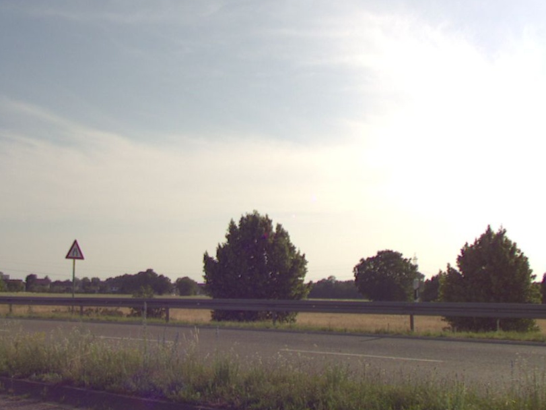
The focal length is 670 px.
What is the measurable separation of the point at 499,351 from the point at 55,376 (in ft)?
27.2

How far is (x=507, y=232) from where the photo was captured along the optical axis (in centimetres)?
3384

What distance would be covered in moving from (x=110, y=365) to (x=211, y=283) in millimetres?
21861

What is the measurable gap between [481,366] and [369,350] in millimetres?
2719

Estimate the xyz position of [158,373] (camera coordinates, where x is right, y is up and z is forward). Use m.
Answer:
(-1.39, -1.98, 7.91)

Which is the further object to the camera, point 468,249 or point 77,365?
point 468,249

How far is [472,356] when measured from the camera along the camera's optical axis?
1201 centimetres

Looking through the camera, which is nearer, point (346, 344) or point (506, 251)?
point (346, 344)

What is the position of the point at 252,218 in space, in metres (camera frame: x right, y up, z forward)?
(-1.00, -0.66, 31.77)

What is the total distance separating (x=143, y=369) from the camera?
8.11 meters

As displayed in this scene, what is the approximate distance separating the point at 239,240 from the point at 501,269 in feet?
40.7

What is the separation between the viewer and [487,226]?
34.1m

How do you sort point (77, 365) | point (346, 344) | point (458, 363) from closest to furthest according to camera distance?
point (77, 365) → point (458, 363) → point (346, 344)

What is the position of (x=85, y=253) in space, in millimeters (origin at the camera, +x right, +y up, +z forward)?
(-7007, -1747, 24463)

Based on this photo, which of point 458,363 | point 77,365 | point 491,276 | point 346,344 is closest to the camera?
point 77,365

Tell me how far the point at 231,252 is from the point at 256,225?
1.92 meters

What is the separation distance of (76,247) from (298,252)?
1155 cm

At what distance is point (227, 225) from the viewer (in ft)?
104

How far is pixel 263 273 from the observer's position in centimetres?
3055

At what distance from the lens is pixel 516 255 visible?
3393 centimetres

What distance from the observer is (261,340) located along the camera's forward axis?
49.7 ft

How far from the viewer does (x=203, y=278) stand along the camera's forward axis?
31356 mm

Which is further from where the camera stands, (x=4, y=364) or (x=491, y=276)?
(x=491, y=276)
